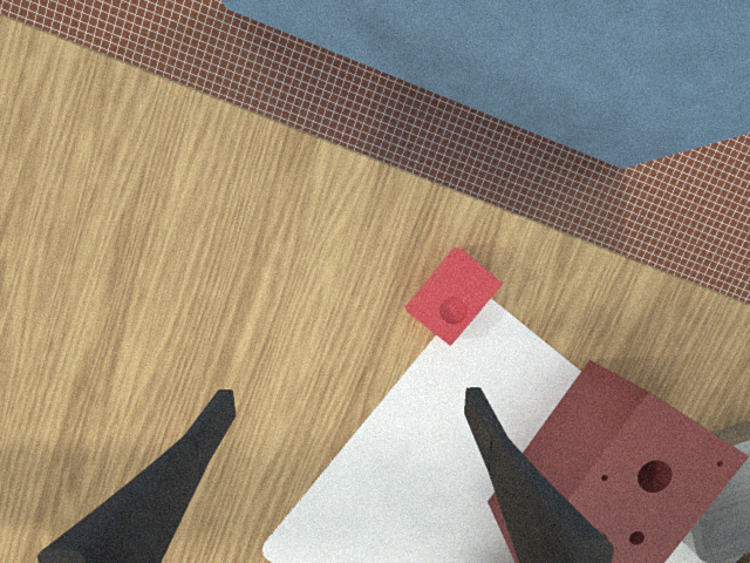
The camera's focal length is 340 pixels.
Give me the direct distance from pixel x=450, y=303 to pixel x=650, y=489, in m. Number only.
0.183
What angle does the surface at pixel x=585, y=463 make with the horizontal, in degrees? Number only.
89
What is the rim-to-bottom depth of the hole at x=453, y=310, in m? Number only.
0.005
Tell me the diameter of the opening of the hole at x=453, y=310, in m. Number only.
0.021
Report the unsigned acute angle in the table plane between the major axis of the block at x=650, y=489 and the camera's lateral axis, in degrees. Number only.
58
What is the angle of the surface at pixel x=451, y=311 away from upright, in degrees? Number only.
90
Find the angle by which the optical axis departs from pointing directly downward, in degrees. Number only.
7
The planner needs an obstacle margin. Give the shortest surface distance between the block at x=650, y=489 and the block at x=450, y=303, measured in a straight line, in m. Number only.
0.105
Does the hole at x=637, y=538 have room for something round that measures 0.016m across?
no
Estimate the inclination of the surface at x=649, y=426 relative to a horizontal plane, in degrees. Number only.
0
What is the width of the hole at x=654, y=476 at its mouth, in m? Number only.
0.024
